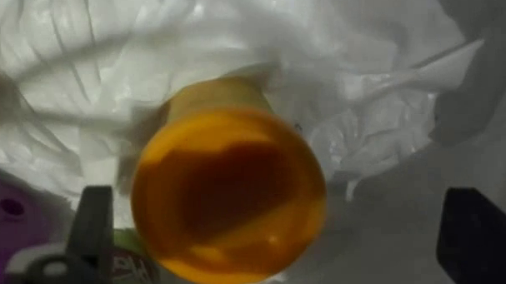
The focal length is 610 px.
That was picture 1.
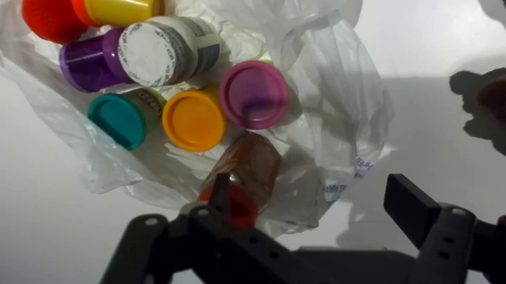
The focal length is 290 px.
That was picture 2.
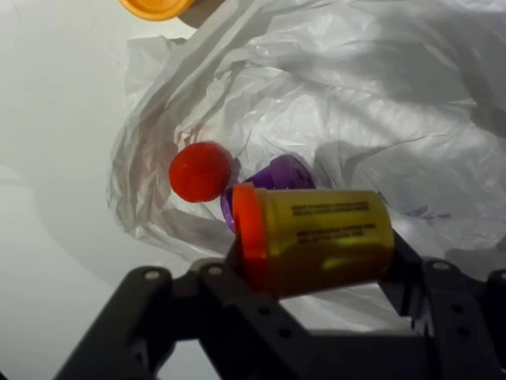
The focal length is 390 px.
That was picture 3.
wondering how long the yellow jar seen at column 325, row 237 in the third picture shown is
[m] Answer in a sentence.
I make the yellow jar seen at column 325, row 237 in the third picture shown about 0.058 metres.

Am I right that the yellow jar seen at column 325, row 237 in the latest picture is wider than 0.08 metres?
No.

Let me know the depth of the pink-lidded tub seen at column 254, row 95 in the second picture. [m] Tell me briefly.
0.212 metres, roughly.

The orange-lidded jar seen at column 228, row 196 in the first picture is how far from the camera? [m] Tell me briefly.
Estimated at 0.161 metres.

